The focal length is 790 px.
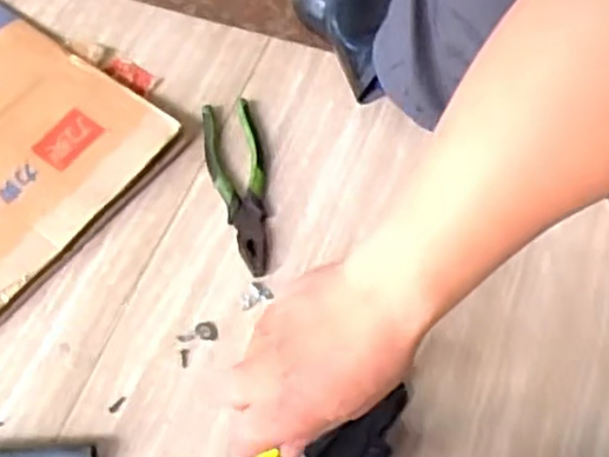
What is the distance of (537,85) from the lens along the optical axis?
31.0 centimetres

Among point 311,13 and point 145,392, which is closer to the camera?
point 145,392

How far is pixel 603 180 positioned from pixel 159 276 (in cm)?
48.4

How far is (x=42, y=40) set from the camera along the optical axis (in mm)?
850

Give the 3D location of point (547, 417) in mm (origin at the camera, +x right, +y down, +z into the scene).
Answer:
(196, 153, 641)

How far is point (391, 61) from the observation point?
2.275 feet

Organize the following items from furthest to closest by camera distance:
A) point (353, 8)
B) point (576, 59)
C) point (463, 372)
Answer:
point (353, 8), point (463, 372), point (576, 59)

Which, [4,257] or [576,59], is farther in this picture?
[4,257]

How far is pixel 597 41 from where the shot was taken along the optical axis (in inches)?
11.50

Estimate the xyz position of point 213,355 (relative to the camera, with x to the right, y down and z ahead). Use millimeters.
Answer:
(-80, 111, 694)

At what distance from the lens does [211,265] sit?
2.411ft

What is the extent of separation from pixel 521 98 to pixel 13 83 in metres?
0.645

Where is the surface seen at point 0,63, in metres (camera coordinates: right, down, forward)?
(-0.322, -0.175, 0.836)

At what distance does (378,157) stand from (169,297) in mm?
246

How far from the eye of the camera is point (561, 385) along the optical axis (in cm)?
65.3

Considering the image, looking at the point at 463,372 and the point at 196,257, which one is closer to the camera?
the point at 463,372

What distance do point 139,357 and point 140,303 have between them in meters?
0.052

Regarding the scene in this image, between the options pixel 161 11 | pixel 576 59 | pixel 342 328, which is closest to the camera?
pixel 576 59

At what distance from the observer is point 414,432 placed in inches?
25.20

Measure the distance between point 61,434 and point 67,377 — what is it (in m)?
0.049

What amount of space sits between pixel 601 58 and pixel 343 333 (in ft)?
0.591

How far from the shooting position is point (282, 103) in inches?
32.82

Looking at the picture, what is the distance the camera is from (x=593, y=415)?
643mm
